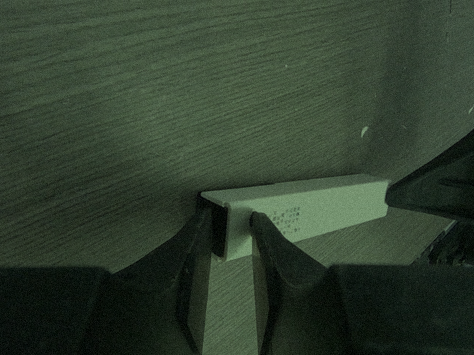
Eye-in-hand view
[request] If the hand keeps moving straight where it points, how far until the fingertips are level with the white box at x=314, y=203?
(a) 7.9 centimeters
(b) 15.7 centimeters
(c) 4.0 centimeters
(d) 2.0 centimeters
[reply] (d) 2.0 centimeters
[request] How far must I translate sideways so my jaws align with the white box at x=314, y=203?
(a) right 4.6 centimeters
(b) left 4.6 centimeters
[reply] (a) right 4.6 centimeters
